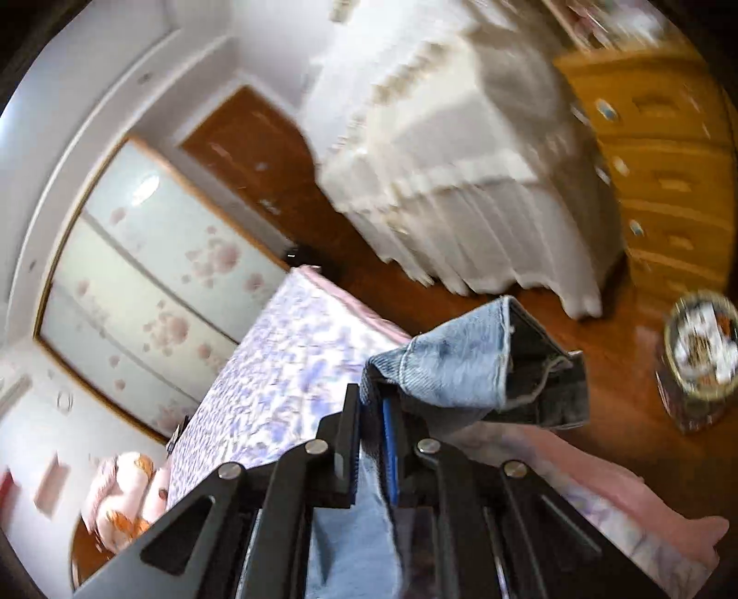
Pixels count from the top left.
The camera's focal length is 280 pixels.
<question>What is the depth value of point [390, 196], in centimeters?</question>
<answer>101.3 centimeters</answer>
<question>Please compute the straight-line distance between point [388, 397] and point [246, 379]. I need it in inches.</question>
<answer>42.6 inches</answer>
